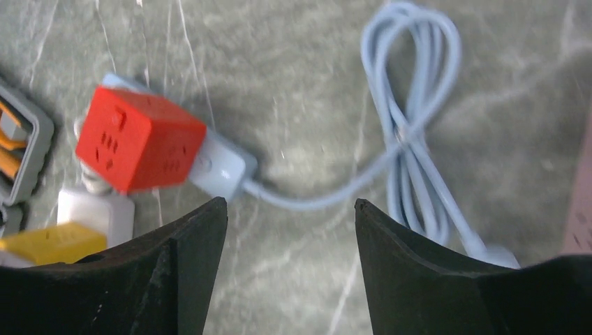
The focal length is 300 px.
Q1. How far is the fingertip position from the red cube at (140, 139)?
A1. About 119 mm.

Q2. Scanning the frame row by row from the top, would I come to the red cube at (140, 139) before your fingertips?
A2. Yes.

